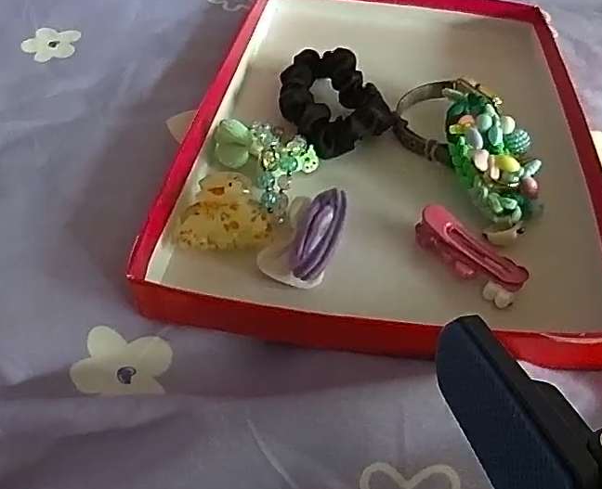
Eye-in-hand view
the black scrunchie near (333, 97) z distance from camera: 34.5 centimeters
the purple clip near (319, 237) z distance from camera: 26.0 centimeters
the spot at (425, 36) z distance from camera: 39.9 centimeters
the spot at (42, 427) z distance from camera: 20.9 centimeters
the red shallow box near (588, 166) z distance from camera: 28.1 centimeters
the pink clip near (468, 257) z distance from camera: 25.4 centimeters
